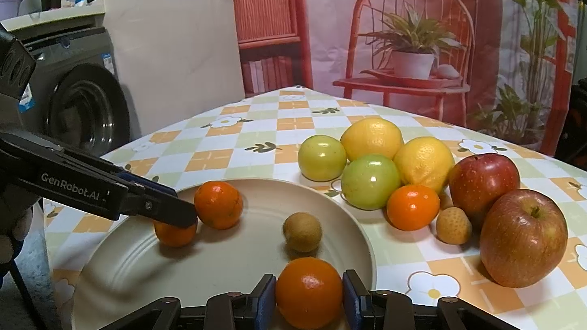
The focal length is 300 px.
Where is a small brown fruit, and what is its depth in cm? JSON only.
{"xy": [302, 231], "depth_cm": 19.4}
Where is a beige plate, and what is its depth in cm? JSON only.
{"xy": [122, 275], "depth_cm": 18.9}
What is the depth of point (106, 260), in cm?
18.4
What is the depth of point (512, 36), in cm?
72.6
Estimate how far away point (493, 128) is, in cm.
92.8
